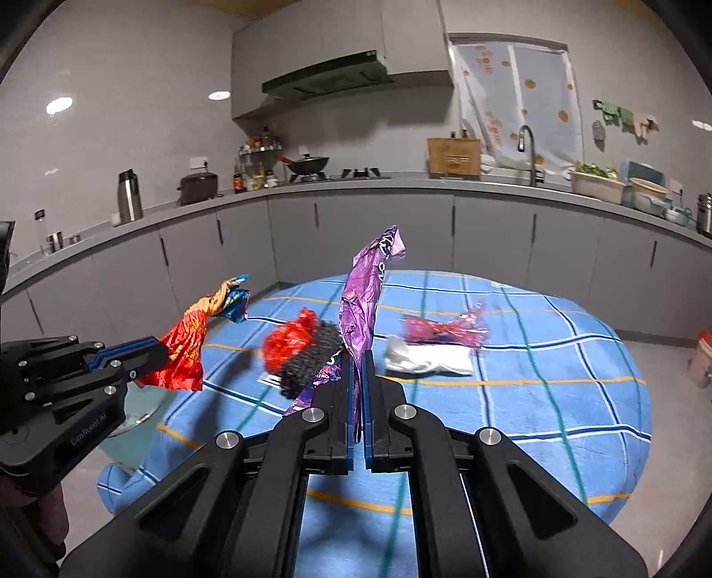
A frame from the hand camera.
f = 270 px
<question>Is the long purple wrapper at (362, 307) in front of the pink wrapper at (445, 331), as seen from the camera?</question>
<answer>yes</answer>
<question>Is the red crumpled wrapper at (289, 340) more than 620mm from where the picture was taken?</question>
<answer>no</answer>
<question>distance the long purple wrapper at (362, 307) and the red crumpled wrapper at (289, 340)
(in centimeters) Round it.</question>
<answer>19cm</answer>
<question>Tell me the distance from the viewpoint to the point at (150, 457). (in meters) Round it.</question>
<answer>The point at (150, 457) sits about 0.18m away.</answer>
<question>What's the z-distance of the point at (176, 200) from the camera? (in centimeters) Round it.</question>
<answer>Estimated at 166cm.</answer>
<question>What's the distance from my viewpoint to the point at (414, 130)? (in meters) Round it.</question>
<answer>Maybe 1.69m.</answer>
